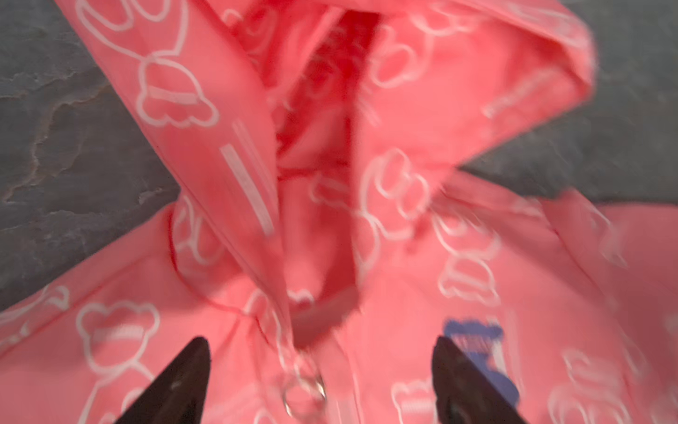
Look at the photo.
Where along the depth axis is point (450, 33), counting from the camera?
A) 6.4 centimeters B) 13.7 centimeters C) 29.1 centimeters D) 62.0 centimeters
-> B) 13.7 centimeters
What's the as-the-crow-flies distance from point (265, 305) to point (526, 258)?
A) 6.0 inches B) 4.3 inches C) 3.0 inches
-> A) 6.0 inches
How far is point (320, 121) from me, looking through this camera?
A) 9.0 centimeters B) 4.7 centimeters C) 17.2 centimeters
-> C) 17.2 centimeters
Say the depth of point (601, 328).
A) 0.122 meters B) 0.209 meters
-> B) 0.209 meters
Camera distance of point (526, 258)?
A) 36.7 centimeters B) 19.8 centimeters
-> B) 19.8 centimeters
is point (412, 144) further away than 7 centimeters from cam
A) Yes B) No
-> A) Yes
